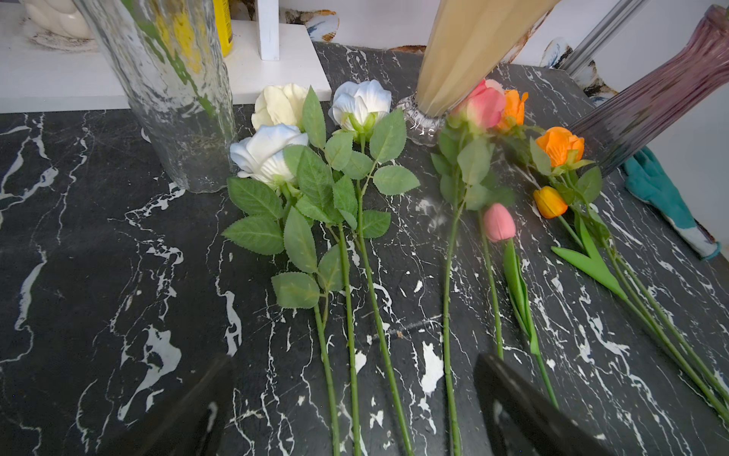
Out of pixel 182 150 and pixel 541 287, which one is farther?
pixel 541 287

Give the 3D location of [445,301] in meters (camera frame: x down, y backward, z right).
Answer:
(0.081, -0.279, 0.097)

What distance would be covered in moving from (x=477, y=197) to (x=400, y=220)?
10.8cm

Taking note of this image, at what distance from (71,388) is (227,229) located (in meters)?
0.144

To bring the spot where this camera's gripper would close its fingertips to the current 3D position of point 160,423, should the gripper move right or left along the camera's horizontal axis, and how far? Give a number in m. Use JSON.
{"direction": "left", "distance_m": 0.050}

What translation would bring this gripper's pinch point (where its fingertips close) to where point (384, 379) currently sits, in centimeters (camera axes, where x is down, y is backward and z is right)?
(8.4, -13.8, 2.5)

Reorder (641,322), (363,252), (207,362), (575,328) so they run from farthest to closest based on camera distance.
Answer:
(641,322), (575,328), (363,252), (207,362)

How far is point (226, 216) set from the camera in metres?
0.265

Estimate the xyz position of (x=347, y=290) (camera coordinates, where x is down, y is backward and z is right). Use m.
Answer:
(0.063, -0.254, -0.009)

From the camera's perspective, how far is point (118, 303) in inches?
8.19

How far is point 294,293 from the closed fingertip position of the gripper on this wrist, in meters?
0.149

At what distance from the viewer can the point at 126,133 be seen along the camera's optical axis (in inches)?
10.97

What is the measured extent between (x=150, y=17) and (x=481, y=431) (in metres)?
0.378

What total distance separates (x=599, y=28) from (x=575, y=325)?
2.293 feet

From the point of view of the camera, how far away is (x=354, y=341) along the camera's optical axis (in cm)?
24.2

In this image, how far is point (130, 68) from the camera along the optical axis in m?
0.162

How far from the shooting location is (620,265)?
38.2 cm

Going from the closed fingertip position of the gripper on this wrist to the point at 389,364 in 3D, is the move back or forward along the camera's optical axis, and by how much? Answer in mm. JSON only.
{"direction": "forward", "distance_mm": 132}

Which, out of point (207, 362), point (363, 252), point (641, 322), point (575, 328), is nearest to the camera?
point (207, 362)

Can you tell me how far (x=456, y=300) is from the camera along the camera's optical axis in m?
0.287

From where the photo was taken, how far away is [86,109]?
0.278 metres

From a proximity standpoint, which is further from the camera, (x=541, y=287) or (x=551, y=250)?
(x=551, y=250)

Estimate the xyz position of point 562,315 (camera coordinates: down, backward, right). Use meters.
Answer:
(0.108, -0.315, 0.255)

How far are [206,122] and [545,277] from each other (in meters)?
0.417

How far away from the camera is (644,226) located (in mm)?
440

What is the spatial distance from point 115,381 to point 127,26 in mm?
222

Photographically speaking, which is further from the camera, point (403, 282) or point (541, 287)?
point (541, 287)
